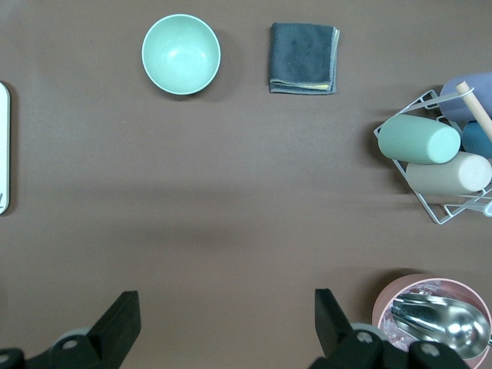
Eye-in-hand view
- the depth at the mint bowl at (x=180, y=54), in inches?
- About 21.4 in from the camera.
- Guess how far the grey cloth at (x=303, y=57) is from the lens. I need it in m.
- 0.541 m from the camera.
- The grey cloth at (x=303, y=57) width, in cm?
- Just about 12.1 cm.
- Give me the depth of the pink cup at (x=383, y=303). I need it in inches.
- Somewhere near 20.6 in.
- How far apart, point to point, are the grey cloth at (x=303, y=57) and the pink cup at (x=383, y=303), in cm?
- Close to 46.5 cm.
